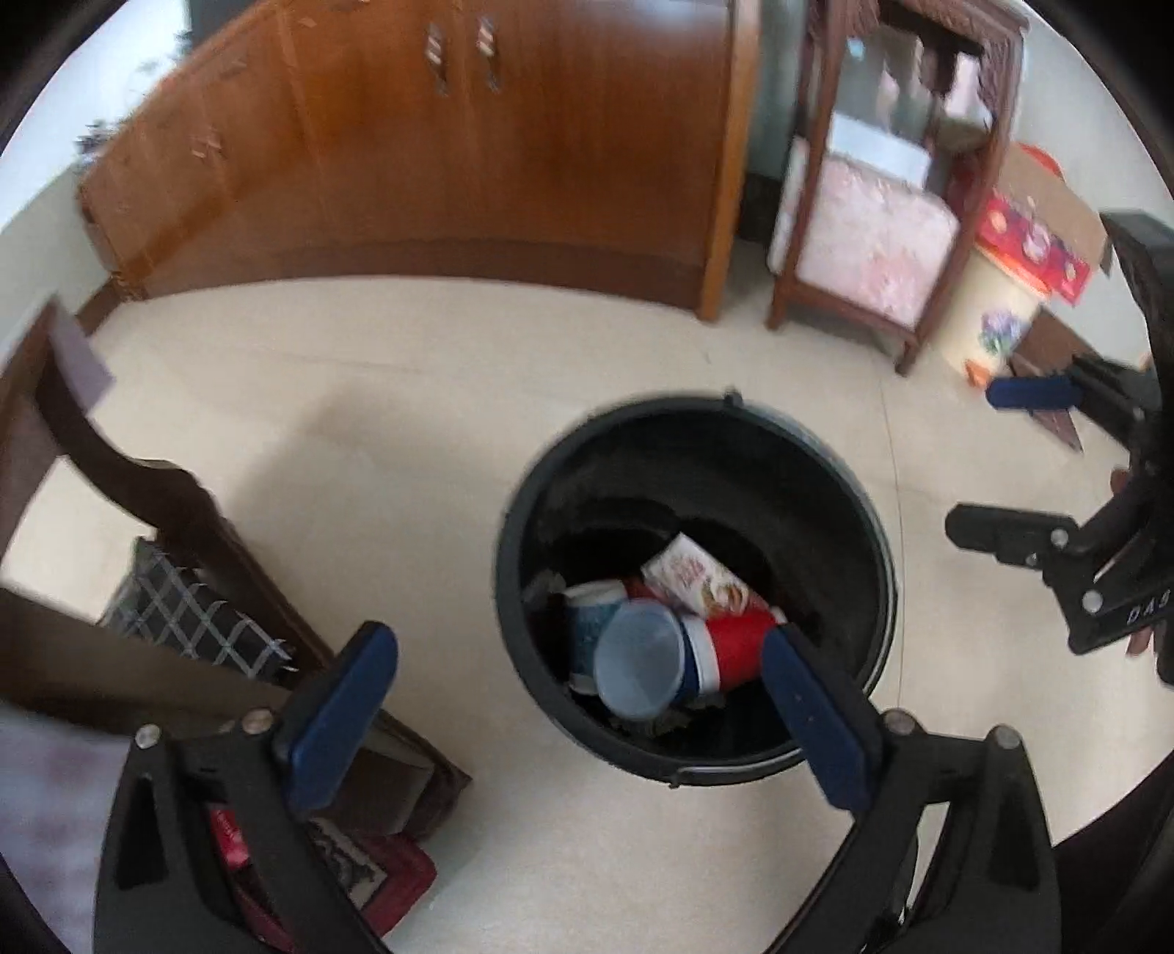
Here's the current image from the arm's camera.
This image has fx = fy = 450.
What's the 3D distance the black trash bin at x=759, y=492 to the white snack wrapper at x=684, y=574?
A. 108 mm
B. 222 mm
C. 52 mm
A. 108 mm
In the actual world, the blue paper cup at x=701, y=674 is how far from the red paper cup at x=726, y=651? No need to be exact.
27 mm
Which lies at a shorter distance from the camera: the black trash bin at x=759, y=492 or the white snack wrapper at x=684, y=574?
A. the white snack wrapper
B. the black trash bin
B. the black trash bin
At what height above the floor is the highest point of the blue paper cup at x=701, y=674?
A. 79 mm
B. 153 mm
B. 153 mm
